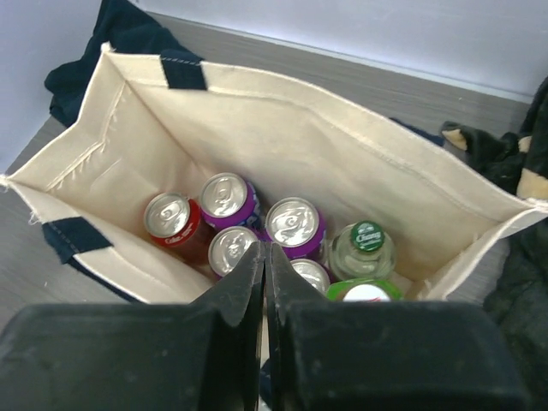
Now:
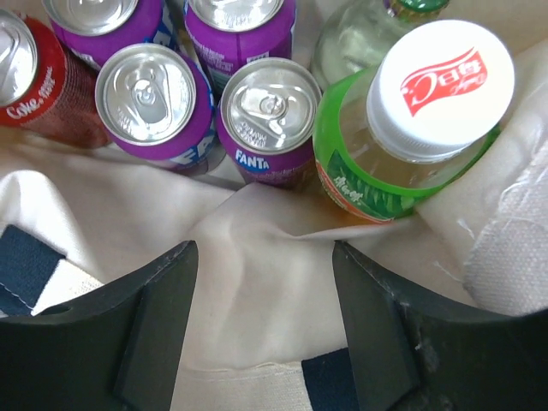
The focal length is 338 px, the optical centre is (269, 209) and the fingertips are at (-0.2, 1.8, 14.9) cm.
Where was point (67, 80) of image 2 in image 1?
[197, 229]
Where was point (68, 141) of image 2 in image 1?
[185, 257]
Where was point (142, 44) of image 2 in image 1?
[239, 226]
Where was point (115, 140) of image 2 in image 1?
[210, 267]
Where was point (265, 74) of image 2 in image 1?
[300, 266]
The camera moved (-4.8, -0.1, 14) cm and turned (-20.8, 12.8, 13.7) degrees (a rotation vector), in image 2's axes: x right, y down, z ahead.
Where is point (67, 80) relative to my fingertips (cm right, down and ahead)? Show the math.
Same point in image 1: (197, 229)
Lens distortion: too large to triangulate
Depth ≈ 18.4 cm
Right of the camera ≈ -11.2 cm
Down from the camera ≈ -7.1 cm
Offset = (right, down, depth) − fingertips = (-11.2, -7.1, 18.4) − (-0.2, 1.8, 14.9) = (-11.0, -8.9, 3.5) cm
Between the fingers? no
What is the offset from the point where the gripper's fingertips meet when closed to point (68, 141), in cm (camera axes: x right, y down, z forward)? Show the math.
Same point in image 1: (185, 257)
Lens distortion: small, but the parallax is too slight for a reliable depth
Depth ≈ 22.0 cm
Right of the camera ≈ -13.3 cm
Down from the camera ≈ -4.5 cm
Offset = (right, down, depth) − fingertips = (-13.3, -4.5, 22.0) − (-0.2, 1.8, 14.9) = (-13.1, -6.3, 7.1) cm
Between the fingers? no
